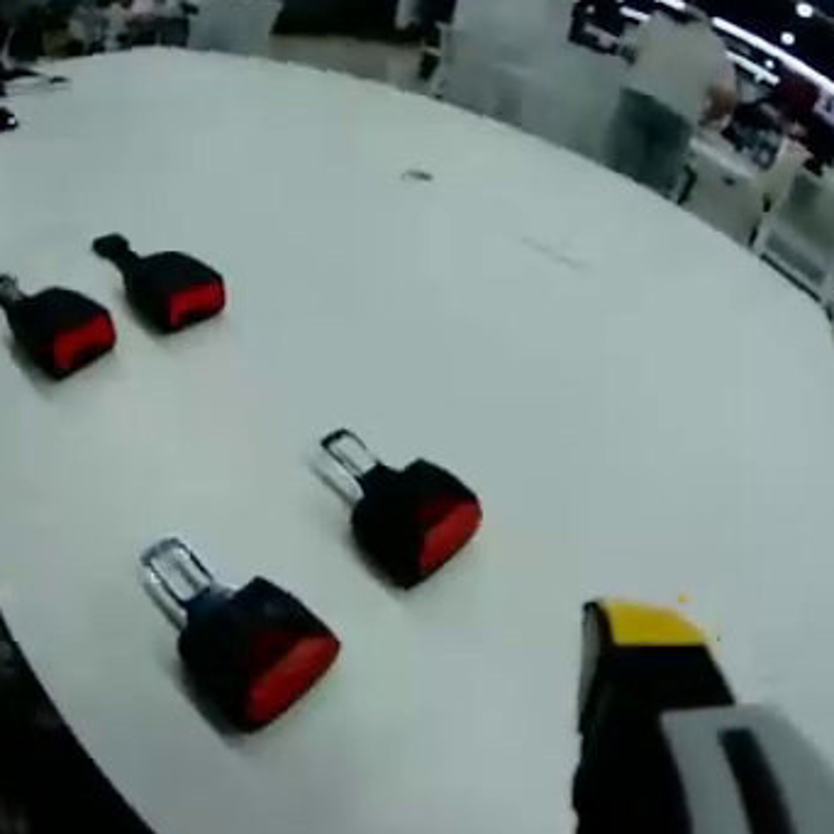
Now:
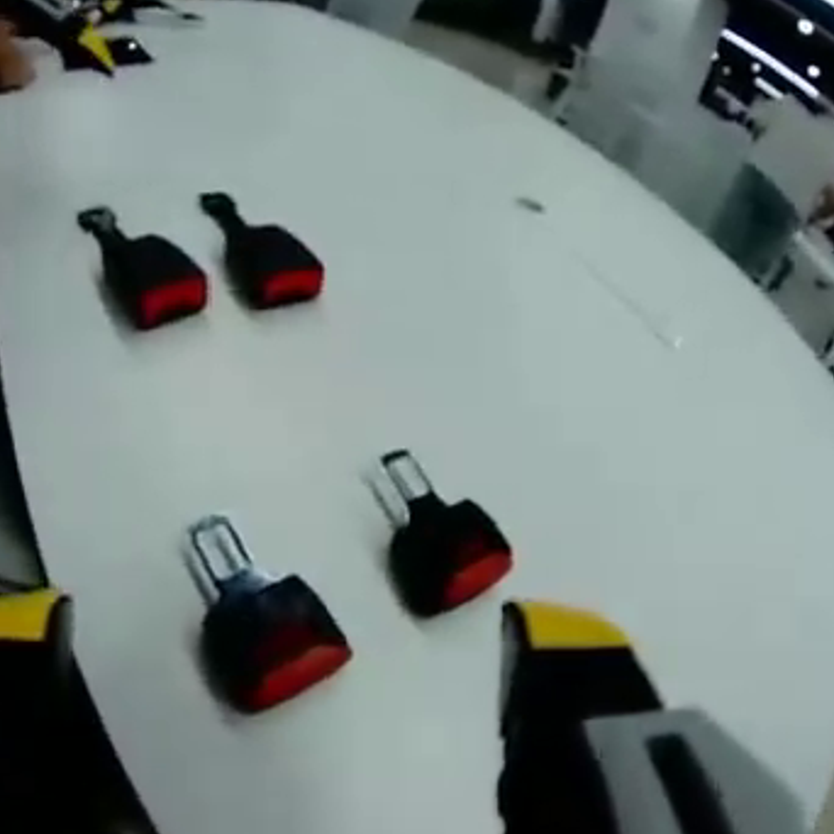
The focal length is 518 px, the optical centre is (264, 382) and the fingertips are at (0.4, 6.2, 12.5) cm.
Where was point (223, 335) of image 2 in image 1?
[138, 366]
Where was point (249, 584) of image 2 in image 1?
[215, 598]
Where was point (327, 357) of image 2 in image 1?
[245, 363]
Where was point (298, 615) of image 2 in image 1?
[275, 619]
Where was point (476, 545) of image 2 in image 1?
[440, 502]
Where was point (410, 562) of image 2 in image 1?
[376, 536]
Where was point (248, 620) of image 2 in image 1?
[224, 635]
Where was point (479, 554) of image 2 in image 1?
[445, 511]
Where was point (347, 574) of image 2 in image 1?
[314, 563]
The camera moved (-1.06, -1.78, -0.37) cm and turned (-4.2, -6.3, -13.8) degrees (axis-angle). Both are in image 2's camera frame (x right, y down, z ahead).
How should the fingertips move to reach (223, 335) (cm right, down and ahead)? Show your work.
In image 1: (138, 366)
Lens distortion: small
Without the rotation = (138, 366) rotated by (4.2, 6.3, 13.8) degrees = (208, 306)
Parallax in y = 306 - 335 = -29 px
Pixels from centre = 306 - 382 = -76 px
Depth = (focal length · move down - pixels from centre · move ahead) / parallax = (518 · (-1.78) - (-76) · (-0.37)) / (-29) = (-922.04 - 28.12) / (-29) = -950.16 / (-29) = 32.8 cm
Right of the camera = (x - centre x) · depth / focal length = (223 - 264) · 32.8 / 518 = -2.6 cm
Down from the camera = (y - centre y) · depth / focal length = (335 - 382) · 32.8 / 518 = -3.0 cm
From the fingertips = (right, down, depth) - fingertips = (-2.6, -3.0, 32.8) - (0.4, 6.2, 12.5) = (-3.0, -9.2, 20.3) cm
Between the fingers? no
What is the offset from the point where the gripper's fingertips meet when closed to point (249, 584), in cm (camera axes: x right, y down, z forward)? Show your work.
In image 1: (215, 598)
Lens distortion: small
Without the rotation = (215, 598) rotated by (4.2, 6.3, 13.8) degrees = (228, 543)
Parallax in y = 543 - 584 = -41 px
Pixels from centre = 543 - 382 = 161 px
Depth = (focal length · move down - pixels from centre · move ahead) / parallax = (518 · (-1.78) - 161 · (-0.37)) / (-41) = (-922.04 - (-59.57)) / (-41) = -862.47 / (-41) = 21.0 cm
Right of the camera ≈ -0.6 cm
Down from the camera ≈ 8.7 cm
From the fingertips = (right, down, depth) - fingertips = (-0.6, 8.7, 21.0) - (0.4, 6.2, 12.5) = (-1.0, 2.5, 8.5) cm
Between the fingers? no
